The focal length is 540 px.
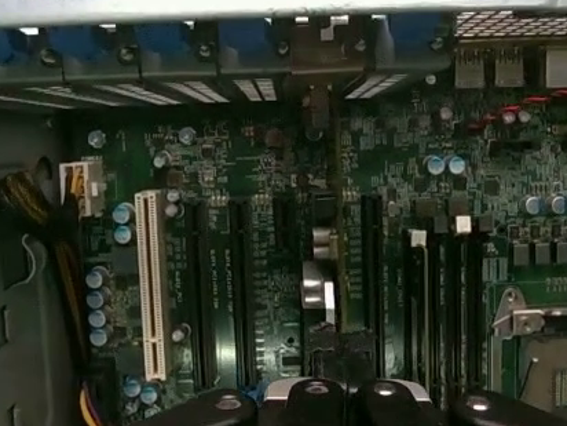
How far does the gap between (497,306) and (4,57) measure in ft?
0.744

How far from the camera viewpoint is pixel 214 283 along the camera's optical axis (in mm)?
258

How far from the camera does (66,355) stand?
25.4 cm

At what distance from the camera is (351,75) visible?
14.9cm

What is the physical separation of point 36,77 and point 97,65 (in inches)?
0.65

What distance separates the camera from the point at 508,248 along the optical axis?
0.254 meters

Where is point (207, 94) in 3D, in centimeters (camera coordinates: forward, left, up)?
(19.4, 2.7, 4.3)

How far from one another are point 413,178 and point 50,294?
17.0 centimetres

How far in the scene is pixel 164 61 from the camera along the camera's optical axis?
14.0 centimetres

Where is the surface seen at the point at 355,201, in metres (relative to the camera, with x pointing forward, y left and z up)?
(0.251, -0.034, 0.005)

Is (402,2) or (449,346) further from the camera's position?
(449,346)

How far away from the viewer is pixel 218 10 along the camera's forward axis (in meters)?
0.099

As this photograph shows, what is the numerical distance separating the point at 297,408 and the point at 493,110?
0.191 metres

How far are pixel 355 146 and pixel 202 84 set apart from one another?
10.6cm

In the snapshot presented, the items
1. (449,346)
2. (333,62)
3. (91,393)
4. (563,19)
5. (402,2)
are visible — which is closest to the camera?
(402,2)

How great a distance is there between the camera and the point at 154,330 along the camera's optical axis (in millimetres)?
249

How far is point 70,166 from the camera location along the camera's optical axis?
230 mm

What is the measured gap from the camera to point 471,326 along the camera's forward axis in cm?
25.7

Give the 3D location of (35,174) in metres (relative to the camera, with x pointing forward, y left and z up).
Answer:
(0.228, 0.103, 0.016)

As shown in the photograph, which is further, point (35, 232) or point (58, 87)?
point (35, 232)

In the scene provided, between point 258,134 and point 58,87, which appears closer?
point 58,87

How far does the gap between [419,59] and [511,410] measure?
3.41 inches

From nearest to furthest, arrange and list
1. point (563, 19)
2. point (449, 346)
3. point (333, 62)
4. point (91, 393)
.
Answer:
point (333, 62)
point (563, 19)
point (91, 393)
point (449, 346)
